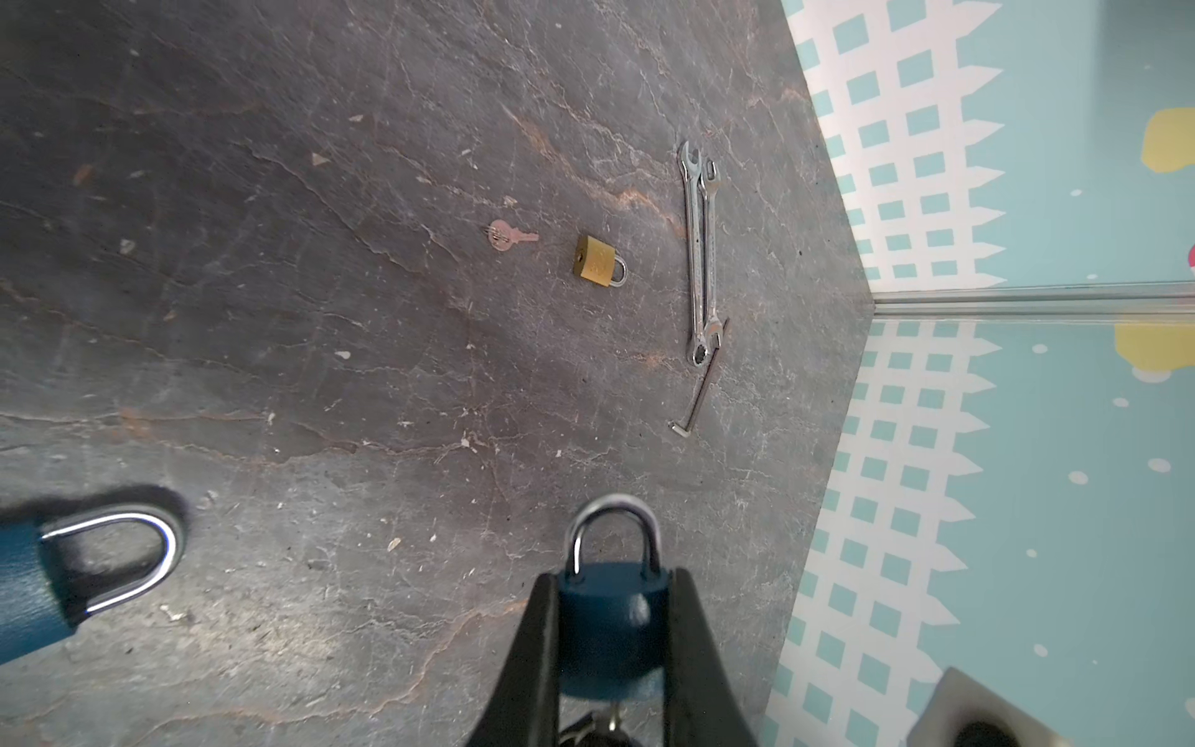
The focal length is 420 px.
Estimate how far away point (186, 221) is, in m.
0.148
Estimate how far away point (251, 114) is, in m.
0.158
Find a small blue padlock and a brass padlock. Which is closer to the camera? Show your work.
Small blue padlock: pixel (612, 595), depth ≈ 8.5 cm
Brass padlock: pixel (595, 260), depth ≈ 26.4 cm
Depths: 8.5 < 26.4
Closer to the camera: small blue padlock
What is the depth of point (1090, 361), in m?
0.537
